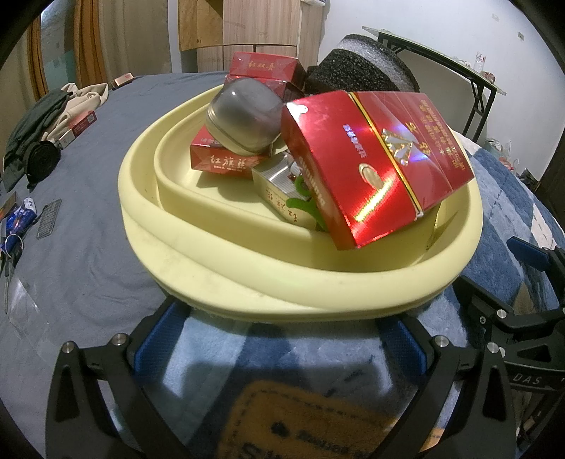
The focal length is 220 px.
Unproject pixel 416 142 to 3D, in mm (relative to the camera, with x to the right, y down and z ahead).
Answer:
(54, -36, 69)

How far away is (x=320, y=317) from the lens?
0.067 m

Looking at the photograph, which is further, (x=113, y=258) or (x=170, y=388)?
(x=113, y=258)

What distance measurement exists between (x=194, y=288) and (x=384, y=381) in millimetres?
96

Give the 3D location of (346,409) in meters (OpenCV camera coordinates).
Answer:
(0.030, 0.079, 0.069)

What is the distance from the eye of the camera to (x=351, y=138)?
6.5 cm

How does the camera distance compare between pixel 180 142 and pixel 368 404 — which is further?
pixel 180 142

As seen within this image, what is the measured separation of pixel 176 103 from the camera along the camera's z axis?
0.244 metres

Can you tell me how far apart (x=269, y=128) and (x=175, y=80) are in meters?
0.390

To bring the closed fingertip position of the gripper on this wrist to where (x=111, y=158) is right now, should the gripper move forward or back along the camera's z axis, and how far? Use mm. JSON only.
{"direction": "forward", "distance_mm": 45}

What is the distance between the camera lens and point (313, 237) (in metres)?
0.084

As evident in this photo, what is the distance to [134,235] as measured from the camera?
3.36 inches

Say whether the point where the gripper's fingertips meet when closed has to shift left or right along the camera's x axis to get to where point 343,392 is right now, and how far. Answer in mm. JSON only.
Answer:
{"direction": "right", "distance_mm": 28}

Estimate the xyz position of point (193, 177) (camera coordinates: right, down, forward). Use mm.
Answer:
(-68, -43, 157)

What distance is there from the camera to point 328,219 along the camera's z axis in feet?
0.234

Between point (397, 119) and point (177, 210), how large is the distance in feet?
0.385

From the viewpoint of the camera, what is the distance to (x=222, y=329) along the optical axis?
92mm

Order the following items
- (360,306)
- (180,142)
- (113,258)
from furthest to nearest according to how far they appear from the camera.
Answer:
(180,142) > (113,258) > (360,306)

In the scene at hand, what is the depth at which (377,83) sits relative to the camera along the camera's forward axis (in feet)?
0.302

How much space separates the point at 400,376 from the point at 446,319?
0.144 feet

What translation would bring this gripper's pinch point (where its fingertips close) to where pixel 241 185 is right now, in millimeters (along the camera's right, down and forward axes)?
(-28, -68, 18)

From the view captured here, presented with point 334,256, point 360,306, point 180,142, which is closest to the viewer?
point 360,306

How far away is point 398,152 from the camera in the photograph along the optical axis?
0.215 feet

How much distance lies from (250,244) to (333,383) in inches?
2.93

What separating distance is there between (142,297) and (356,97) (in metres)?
0.140

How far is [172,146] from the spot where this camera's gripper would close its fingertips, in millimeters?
142
